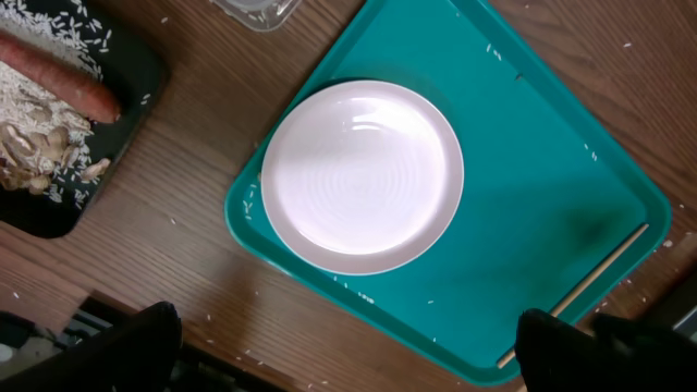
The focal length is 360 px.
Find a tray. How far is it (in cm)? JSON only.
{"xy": [560, 196], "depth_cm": 37.6}
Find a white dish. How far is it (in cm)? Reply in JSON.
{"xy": [364, 167], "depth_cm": 33.6}
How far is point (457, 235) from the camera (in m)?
0.377
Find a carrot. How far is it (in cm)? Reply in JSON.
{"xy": [71, 85], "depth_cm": 25.8}
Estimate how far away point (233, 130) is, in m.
0.314
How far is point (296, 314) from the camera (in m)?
0.388
